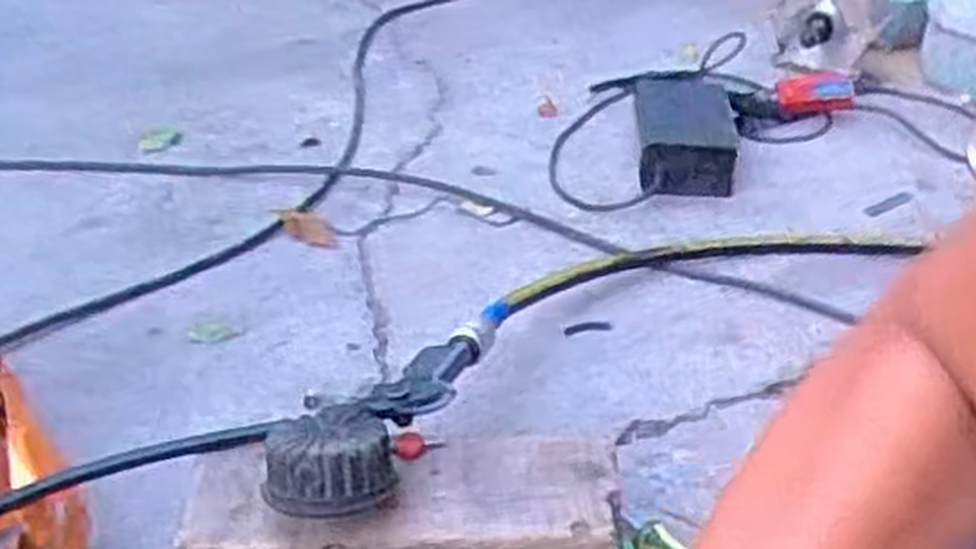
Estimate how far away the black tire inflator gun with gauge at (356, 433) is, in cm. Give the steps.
Edge pixels: (263, 448), (488, 347)
Real size ≈ 15.3 cm
Size in the image = √((488 - 263)² + (448 - 347)²) = 247 px
Focal length ≈ 1080 px
Distance from the camera = focal length · real size / size in the image = 1080 · 15.3 / 247 = 66.9 cm
